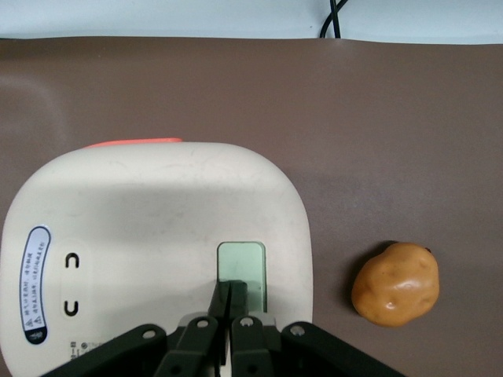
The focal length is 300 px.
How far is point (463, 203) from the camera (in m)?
0.33
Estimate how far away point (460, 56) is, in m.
0.34
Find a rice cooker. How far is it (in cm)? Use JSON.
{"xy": [150, 251], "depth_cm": 16.1}
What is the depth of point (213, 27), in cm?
37.5
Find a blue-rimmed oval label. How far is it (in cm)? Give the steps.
Position in the image: (36, 284)
Edge pixels: (31, 343), (36, 227)
Size in the image = √((36 - 31)² + (343 - 227)²) = 116 px
Actual size ≈ 6.4 cm
Depth = focal length · actual size / size in the image = 300 · 6.4 / 116 = 16.6 cm
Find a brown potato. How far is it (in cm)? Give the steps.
Position in the image: (394, 284)
Edge pixels: (354, 306), (437, 264)
Size in the image = √((437 - 354)² + (306 - 264)²) = 93 px
Actual size ≈ 8.8 cm
Depth = focal length · actual size / size in the image = 300 · 8.8 / 93 = 28.4 cm
